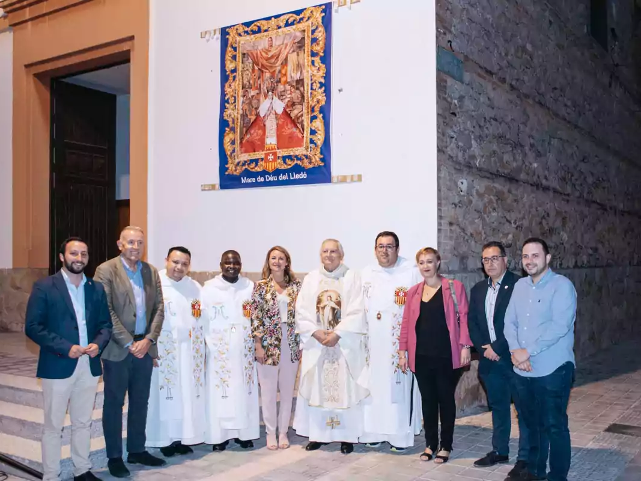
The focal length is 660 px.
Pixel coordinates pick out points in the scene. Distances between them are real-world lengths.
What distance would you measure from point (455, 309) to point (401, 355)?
61 cm

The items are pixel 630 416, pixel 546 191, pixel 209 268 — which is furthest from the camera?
pixel 546 191

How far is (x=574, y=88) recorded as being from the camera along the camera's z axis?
10.9 meters

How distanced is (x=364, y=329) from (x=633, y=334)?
32.5ft

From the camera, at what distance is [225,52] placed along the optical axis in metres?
7.93

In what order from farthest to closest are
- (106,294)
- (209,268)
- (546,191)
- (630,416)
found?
(546,191), (209,268), (630,416), (106,294)

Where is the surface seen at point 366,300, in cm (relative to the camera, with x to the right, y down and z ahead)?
(40, 52, 575)

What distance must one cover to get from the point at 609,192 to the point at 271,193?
797cm

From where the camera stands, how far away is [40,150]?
32.8ft

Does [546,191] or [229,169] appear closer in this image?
[229,169]

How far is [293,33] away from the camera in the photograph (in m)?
7.36

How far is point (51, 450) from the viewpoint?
4.58 m

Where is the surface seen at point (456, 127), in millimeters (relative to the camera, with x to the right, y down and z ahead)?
(1441, -1195, 6962)

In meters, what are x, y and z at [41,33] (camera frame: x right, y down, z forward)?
(-4.15, -3.08, 9.82)

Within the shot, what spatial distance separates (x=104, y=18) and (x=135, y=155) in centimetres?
204

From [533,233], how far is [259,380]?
4895 mm

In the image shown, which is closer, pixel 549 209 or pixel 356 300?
pixel 356 300

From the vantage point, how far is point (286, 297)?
18.8ft

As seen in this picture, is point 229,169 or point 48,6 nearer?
point 229,169

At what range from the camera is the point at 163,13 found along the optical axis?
8.52m

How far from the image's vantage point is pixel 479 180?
24.5 ft

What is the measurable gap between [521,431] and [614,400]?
328 cm

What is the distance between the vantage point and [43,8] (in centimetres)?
968
